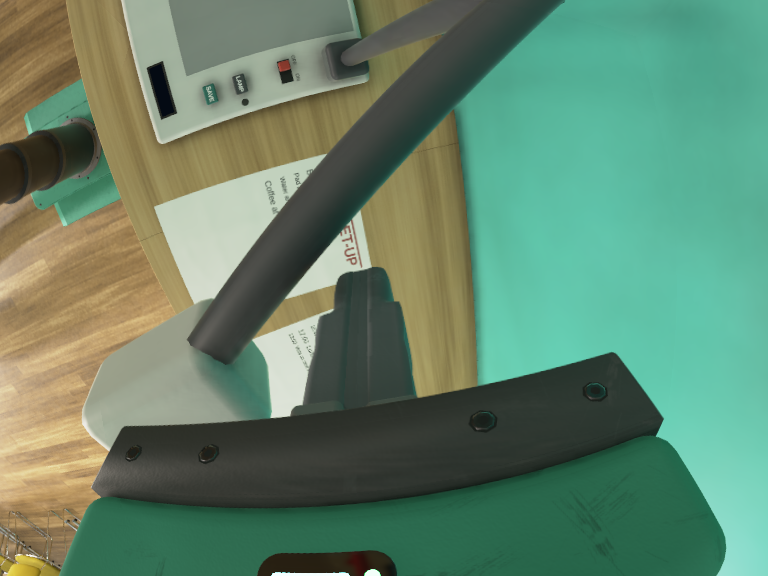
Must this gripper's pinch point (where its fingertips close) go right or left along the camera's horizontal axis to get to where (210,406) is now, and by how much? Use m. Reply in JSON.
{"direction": "left", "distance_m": 0.056}

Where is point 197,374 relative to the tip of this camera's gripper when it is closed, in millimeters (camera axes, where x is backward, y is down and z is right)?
(38, 29, -57)

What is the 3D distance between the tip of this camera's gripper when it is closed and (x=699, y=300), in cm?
27.3

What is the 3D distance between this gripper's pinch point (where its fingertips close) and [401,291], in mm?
503

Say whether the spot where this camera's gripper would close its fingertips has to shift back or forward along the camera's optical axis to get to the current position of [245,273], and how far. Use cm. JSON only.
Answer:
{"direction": "back", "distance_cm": 4.0}

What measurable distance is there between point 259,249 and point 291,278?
0.54 inches

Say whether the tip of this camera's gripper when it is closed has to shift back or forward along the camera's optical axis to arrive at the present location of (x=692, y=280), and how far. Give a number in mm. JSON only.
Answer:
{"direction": "forward", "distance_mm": 77}

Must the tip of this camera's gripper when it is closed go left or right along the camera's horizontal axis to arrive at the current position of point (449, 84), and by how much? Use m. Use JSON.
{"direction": "right", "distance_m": 0.027}

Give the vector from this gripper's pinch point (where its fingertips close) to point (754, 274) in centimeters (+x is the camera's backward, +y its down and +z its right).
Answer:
(-1.6, -1.1, 26.6)

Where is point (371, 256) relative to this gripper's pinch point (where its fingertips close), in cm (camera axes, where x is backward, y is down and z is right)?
(-45.2, -5.2, -1.3)

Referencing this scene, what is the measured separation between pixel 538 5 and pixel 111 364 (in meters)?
0.219

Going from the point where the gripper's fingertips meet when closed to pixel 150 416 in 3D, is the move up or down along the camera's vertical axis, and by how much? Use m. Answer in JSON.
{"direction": "down", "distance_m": 0.047}

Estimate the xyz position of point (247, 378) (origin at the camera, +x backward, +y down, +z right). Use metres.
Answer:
(-0.133, 0.035, -0.052)

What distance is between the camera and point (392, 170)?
0.363 feet

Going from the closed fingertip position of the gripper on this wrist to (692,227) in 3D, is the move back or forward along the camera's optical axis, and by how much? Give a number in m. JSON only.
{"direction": "forward", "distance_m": 0.064}

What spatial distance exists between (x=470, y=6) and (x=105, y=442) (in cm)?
24.6

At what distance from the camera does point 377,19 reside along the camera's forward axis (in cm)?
42.8

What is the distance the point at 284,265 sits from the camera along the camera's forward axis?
11.1 cm

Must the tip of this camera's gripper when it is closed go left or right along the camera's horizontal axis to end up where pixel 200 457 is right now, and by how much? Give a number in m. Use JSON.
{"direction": "left", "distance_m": 0.027}

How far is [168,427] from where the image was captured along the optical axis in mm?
68
